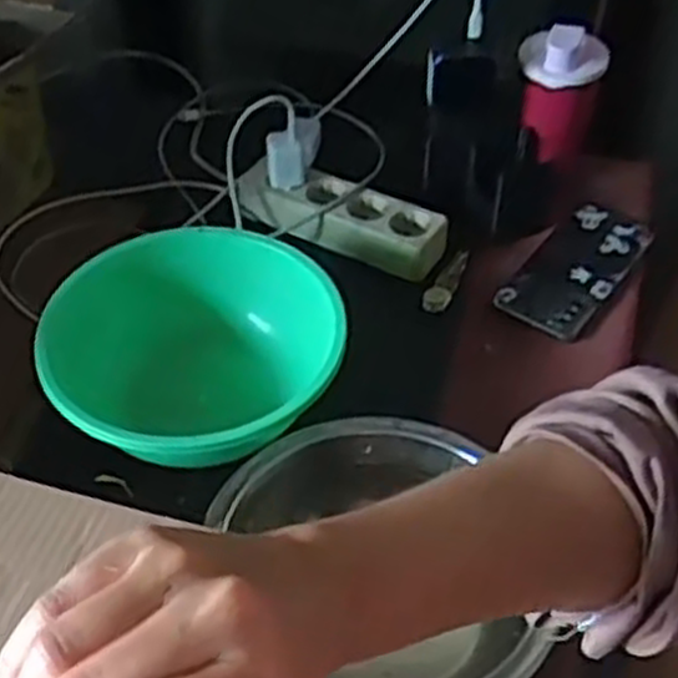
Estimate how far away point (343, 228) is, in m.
0.89
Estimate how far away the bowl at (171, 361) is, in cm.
77.7
